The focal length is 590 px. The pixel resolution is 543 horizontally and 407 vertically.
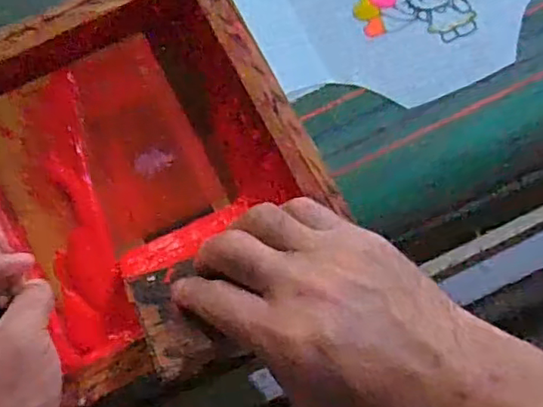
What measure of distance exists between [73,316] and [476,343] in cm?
24.8

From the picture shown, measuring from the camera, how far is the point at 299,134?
1.367 ft

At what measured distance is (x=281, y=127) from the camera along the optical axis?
16.31 inches

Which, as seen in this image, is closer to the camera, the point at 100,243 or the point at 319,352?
the point at 319,352

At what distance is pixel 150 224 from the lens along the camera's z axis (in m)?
0.440

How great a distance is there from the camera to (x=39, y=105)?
41.6cm

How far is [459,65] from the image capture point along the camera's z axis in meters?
0.484

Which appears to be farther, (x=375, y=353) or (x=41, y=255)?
(x=41, y=255)

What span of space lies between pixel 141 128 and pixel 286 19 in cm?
13.8

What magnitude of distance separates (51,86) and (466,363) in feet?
1.039

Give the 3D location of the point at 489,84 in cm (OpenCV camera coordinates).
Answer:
(15.6, -9.1, 49.5)

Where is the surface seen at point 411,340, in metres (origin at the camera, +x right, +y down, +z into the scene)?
(0.062, 0.065, 0.312)

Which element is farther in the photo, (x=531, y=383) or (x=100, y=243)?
(x=100, y=243)

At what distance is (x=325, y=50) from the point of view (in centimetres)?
46.3

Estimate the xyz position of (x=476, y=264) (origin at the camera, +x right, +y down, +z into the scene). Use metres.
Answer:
(0.142, 0.043, 0.485)

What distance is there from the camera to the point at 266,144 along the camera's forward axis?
0.419 m

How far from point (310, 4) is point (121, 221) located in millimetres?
219

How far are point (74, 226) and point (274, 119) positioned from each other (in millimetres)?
165

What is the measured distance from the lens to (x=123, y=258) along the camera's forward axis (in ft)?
1.415

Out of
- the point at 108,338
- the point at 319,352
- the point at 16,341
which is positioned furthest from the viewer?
the point at 108,338

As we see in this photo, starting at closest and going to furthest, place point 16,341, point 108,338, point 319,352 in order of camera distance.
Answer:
point 319,352, point 16,341, point 108,338

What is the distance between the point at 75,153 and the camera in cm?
42.8

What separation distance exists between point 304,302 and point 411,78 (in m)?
0.236
